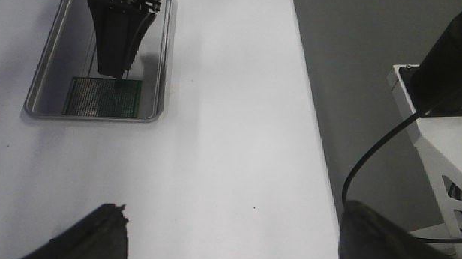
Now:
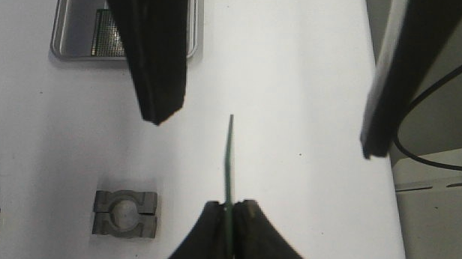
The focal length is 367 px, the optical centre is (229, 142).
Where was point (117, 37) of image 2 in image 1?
[89, 100]
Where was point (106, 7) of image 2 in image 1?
[81, 75]
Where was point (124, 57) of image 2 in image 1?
[93, 117]
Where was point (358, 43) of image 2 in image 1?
[305, 112]
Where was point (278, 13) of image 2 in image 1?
[236, 86]
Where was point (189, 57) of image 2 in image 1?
[155, 118]
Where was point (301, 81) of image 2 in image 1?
[256, 142]
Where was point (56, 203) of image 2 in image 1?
[7, 253]
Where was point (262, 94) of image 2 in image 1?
[221, 152]
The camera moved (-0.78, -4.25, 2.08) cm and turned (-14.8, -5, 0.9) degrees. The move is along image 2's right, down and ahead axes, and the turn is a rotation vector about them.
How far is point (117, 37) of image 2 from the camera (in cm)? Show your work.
Same point in image 1: (89, 100)
Lens distortion: small
With the camera's turn undone = (89, 100) rotated by (14.8, 5, -0.9) degrees = (116, 4)
Shift in y = 4 - 37 = -33 px
Pixels from centre = 4 - 142 = -138 px
Depth = (focal length · move down - pixels from centre · move ahead) / shift = (367 · (-4.25) - (-138) · 2.08) / (-33) = (-1559.75 - (-287.04)) / (-33) = -1272.71 / (-33) = 38.6 cm
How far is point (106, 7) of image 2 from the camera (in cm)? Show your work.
Same point in image 1: (81, 75)
Lens distortion: small
With the camera's turn undone = (81, 75) rotated by (14.8, 5, -0.9) degrees = (105, -24)
Shift in y = -24 - 7 = -31 px
Pixels from centre = -24 - 142 = -166 px
Depth = (focal length · move down - pixels from centre · move ahead) / shift = (367 · (-4.25) - (-166) · 2.08) / (-31) = (-1559.75 - (-345.28)) / (-31) = -1214.47 / (-31) = 39.2 cm
